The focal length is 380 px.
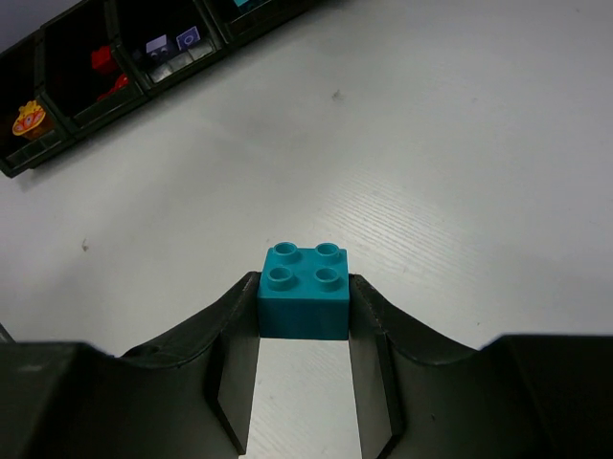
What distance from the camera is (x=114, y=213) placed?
0.468 m

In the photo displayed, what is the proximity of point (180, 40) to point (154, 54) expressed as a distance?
0.127 ft

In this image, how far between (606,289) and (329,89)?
0.315 metres

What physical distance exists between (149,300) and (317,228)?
0.654 feet

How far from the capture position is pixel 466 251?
31.6 centimetres

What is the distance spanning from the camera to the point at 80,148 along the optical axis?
0.536m

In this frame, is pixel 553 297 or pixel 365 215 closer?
pixel 553 297

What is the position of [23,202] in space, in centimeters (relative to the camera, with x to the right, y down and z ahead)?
(-40.5, -3.7, 54.0)

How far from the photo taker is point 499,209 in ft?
1.043

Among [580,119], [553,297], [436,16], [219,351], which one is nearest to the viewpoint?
[219,351]

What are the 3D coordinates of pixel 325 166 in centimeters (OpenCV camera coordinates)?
(2.3, -6.3, 39.0)

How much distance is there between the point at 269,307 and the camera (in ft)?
0.417

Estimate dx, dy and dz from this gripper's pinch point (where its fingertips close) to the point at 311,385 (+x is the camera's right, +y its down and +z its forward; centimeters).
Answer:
(0.7, 11.4, 17.1)

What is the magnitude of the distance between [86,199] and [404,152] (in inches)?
16.05

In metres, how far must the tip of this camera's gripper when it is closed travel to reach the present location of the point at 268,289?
0.023

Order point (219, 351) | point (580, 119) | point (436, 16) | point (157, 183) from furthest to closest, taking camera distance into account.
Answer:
point (157, 183), point (436, 16), point (580, 119), point (219, 351)

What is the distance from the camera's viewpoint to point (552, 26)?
35.9 cm

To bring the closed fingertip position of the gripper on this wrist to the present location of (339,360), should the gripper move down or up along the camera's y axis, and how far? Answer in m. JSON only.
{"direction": "down", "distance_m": 0.091}

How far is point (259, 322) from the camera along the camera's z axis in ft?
0.428

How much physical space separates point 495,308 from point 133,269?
0.370m

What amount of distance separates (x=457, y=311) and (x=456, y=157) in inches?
5.53

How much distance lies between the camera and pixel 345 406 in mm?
305

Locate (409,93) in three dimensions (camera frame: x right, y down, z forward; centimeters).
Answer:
(10.9, -13.9, 38.6)

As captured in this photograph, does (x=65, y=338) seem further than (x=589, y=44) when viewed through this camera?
Yes

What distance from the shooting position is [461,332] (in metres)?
0.296

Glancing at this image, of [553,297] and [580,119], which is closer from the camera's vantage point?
[553,297]

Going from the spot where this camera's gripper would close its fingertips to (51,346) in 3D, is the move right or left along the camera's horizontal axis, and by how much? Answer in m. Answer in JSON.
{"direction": "left", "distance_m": 0.023}
